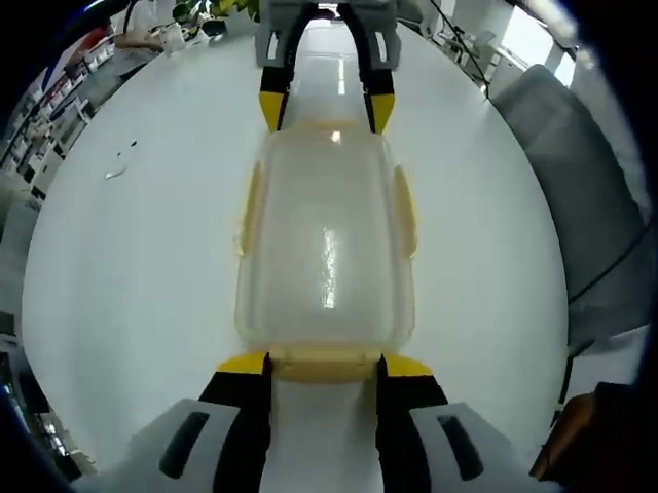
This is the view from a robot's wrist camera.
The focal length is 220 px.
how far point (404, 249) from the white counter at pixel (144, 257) 22.4 cm.
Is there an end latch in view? Yep.
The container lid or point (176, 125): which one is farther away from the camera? Point (176, 125).
